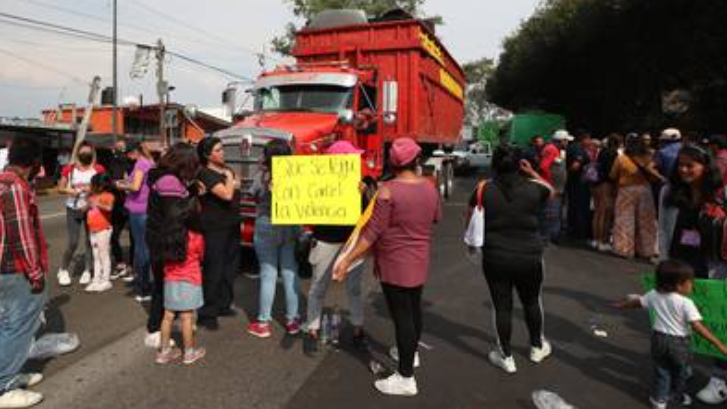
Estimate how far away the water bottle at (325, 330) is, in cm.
419.5
